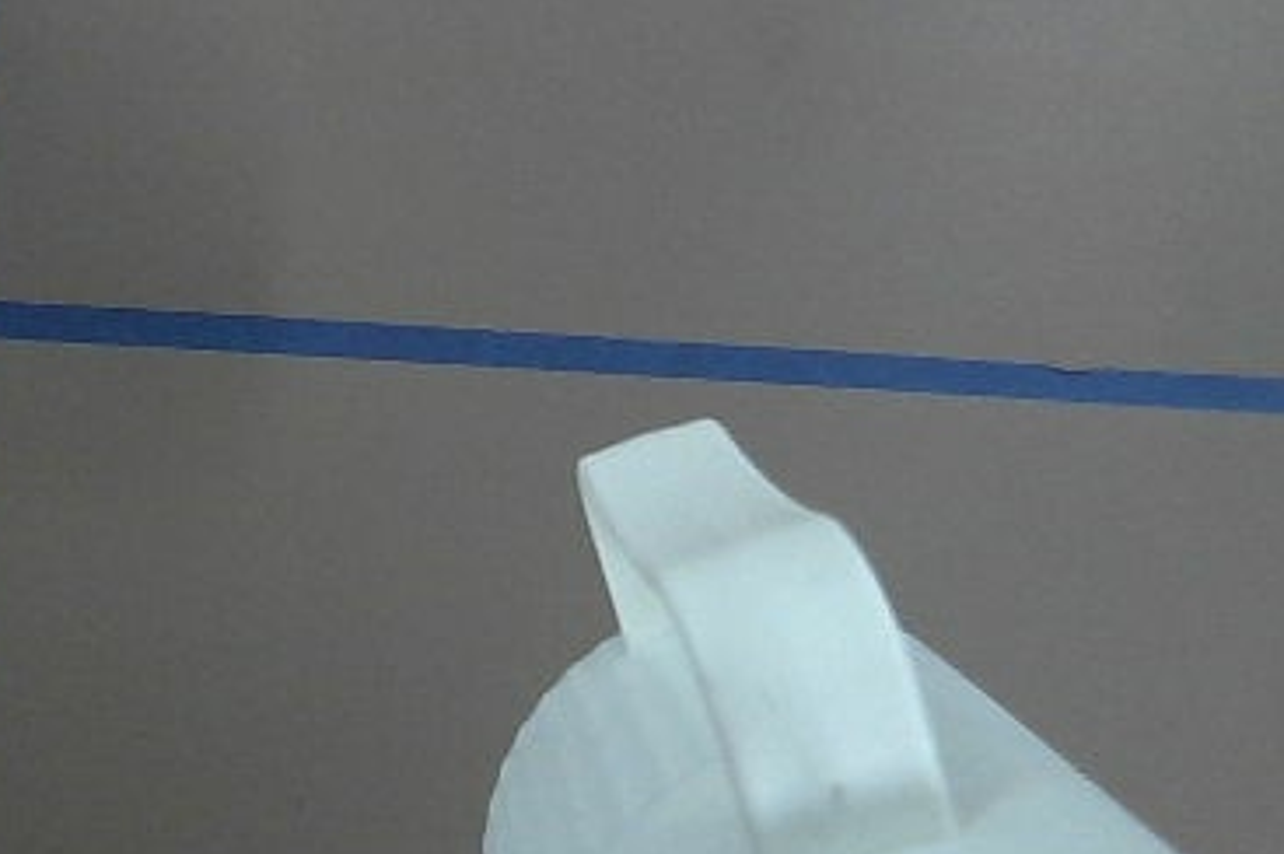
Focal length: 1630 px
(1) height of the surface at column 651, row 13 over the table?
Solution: around 0.0 centimetres
